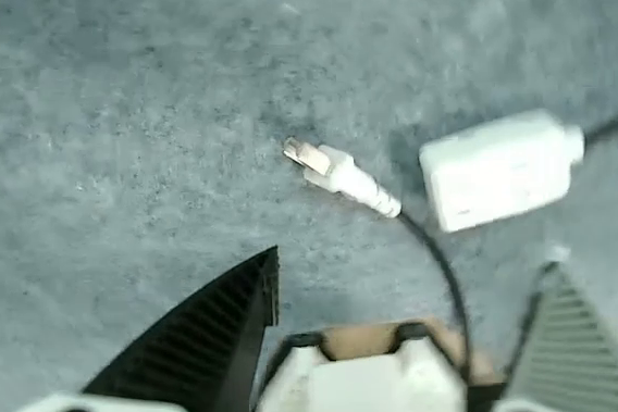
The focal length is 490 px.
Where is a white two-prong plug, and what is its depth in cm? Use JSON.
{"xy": [341, 175], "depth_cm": 17.8}
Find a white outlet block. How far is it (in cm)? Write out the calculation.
Position in the image: (502, 171)
Edge pixels: (427, 189), (583, 145)
Apparent span = √((583 − 427)² + (189 − 145)²) = 162 px
Actual span ≈ 5.7 cm
Distance from the camera = focal length × actual span / apparent span = 490 × 5.7 / 162 = 17.2 cm
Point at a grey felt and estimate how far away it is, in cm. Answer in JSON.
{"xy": [116, 95], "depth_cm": 17.7}
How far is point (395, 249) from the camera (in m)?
0.213
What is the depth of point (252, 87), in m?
0.176
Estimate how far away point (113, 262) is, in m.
0.216
